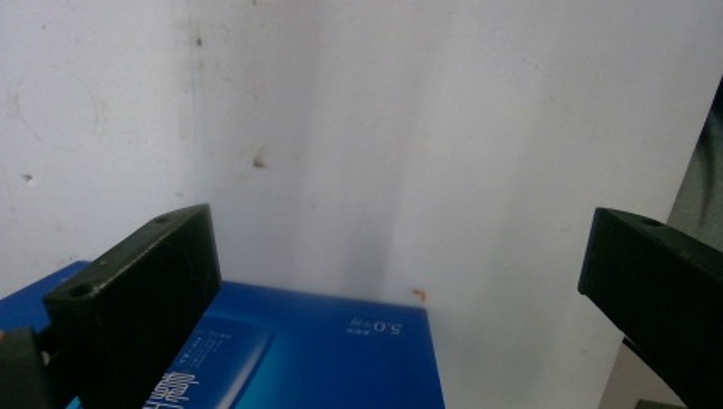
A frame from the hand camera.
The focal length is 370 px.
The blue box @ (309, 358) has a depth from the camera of 0.193 m.
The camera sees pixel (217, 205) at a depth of 0.239 m.
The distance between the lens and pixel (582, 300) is 0.247 m.
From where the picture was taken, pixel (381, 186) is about 0.230 m away.
